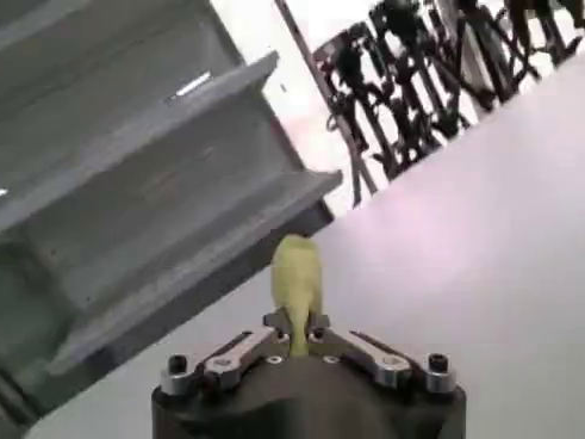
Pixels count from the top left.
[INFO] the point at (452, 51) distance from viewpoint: 152.2 centimetres
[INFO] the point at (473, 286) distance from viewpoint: 31.4 centimetres
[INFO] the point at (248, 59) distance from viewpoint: 139.3 centimetres
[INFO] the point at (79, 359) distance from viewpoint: 92.7 centimetres
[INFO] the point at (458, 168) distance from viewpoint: 53.5 centimetres
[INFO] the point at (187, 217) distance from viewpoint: 132.6 centimetres
